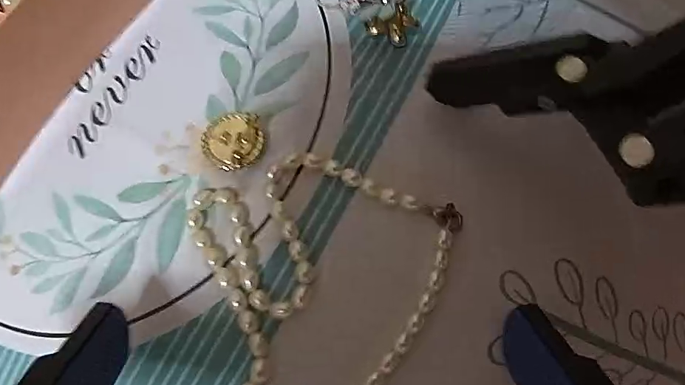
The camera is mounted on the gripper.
> Which would a vertical shutter slit moving right-to-left across the frame expose last, the flower brooch at pixel x=383, y=12 or the gold round brooch at pixel x=233, y=142?
the gold round brooch
> Two claims: the flower brooch at pixel x=383, y=12 is to the left of the gold round brooch at pixel x=233, y=142, or the flower brooch at pixel x=383, y=12 is to the right of the gold round brooch at pixel x=233, y=142, from the camera's view. Which direction appears in the true claim: right or left?
right
> In a NumPy image array indexed as img[row, col] with row 0 at the top, is the row index of the gold round brooch at pixel x=233, y=142 smaller than that of the flower brooch at pixel x=383, y=12?
no
